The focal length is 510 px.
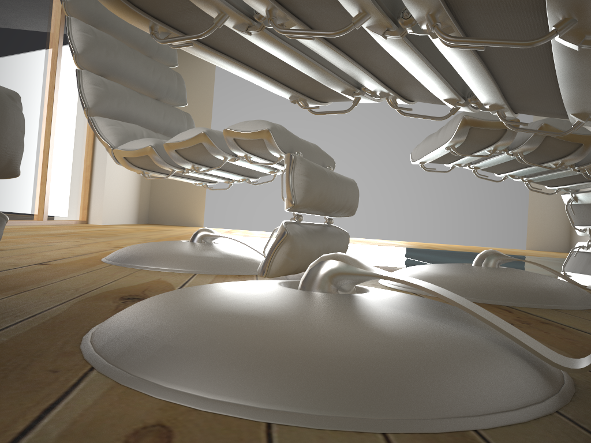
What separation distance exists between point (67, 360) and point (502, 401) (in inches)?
15.1

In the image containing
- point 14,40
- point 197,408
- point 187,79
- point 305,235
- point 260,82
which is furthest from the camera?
point 187,79

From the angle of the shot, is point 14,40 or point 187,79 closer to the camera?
point 14,40

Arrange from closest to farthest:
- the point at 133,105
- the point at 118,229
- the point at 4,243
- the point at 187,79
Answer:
the point at 133,105, the point at 4,243, the point at 118,229, the point at 187,79

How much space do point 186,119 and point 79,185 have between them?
3.12m

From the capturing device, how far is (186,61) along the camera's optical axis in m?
6.95

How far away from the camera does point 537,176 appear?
142 centimetres

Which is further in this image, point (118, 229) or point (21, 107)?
point (118, 229)

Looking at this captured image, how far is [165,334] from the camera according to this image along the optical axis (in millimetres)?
468

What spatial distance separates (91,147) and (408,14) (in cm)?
474

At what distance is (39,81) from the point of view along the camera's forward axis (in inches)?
140

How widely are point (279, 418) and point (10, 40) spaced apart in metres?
3.43

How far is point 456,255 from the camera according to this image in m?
3.48

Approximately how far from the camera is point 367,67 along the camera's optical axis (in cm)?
64

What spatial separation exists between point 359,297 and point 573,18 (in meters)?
0.34

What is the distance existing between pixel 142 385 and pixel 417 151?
1.27 meters

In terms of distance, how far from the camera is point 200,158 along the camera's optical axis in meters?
1.33

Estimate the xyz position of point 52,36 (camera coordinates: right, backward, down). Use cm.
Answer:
(-176, -371, -123)

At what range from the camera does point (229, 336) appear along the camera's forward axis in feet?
1.46

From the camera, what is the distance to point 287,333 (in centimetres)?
45

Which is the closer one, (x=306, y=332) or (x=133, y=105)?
(x=306, y=332)

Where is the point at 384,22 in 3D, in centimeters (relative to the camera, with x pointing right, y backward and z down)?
(8, -45, -16)

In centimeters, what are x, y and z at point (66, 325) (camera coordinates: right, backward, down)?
(-28, -62, 14)
